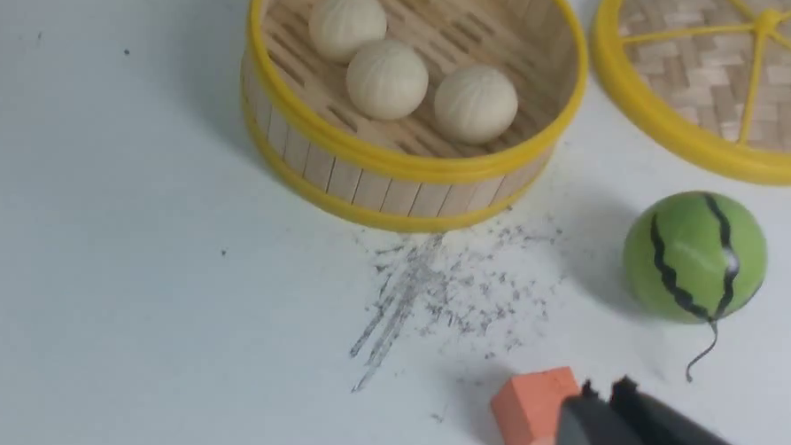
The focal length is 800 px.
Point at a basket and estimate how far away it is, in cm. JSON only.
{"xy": [474, 4], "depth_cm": 57.6}
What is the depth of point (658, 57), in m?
0.580
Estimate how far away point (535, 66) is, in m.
0.545
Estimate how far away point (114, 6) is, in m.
0.599
